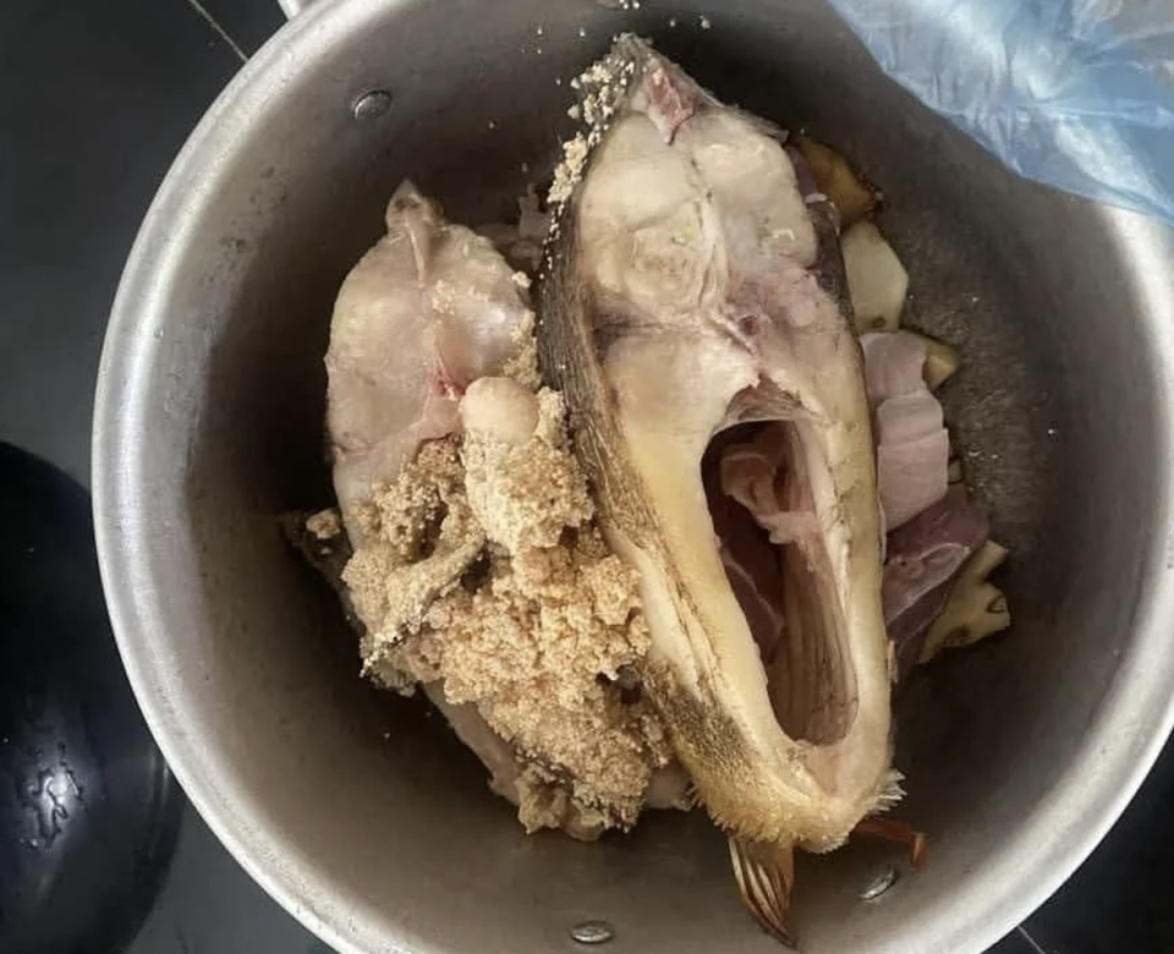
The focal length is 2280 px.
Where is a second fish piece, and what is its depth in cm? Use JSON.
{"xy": [729, 451], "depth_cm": 48.8}
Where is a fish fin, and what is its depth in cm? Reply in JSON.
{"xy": [766, 883], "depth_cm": 48.4}
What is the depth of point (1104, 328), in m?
0.476
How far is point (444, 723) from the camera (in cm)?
52.7
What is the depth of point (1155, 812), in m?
0.587
